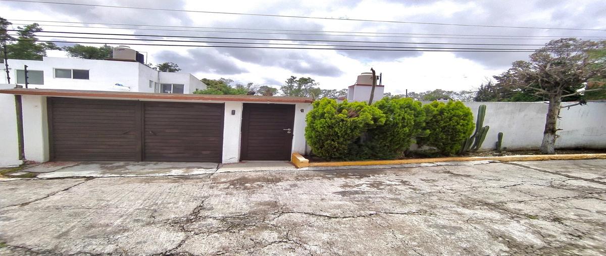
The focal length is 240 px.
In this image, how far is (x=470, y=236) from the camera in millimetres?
2732

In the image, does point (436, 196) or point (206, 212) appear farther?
point (436, 196)

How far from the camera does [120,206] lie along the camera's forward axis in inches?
142

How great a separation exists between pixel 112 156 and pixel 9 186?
82.6 inches

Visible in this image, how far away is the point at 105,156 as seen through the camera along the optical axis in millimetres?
6602

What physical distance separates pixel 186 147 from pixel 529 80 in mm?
10961

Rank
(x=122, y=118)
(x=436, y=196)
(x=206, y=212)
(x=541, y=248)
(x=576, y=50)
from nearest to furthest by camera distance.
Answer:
(x=541, y=248)
(x=206, y=212)
(x=436, y=196)
(x=122, y=118)
(x=576, y=50)

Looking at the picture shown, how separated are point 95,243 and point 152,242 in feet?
1.93

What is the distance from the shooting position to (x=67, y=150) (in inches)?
255

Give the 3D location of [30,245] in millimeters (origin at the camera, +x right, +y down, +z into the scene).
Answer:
(-2884, 1238, 2527)

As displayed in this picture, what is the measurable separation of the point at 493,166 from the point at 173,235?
740 centimetres

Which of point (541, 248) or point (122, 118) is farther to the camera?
point (122, 118)

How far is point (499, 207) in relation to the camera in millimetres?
3555

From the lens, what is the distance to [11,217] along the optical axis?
3180 millimetres

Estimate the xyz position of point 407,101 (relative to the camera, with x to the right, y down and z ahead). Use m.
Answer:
(2.85, -0.73, 6.55)

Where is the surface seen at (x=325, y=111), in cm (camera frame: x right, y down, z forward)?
(57, -42, 604)

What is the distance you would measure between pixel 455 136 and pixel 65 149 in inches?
423

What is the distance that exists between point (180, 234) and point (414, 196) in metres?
3.55

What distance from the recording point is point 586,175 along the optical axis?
5.45m

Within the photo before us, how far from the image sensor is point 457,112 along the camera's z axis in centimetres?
669

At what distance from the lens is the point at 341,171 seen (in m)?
5.91

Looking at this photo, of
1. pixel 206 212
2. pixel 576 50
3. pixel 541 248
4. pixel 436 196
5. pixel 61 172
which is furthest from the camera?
pixel 576 50

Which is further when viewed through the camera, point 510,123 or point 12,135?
point 510,123
